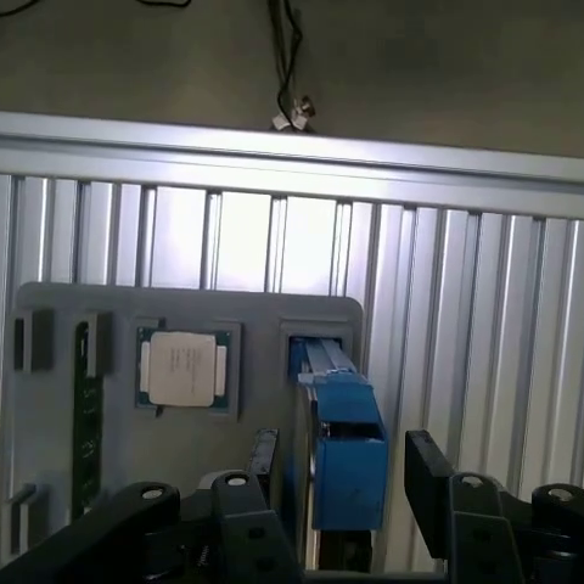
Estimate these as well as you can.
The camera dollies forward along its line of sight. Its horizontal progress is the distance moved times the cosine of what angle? ~88°
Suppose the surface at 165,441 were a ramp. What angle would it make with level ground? ~1°
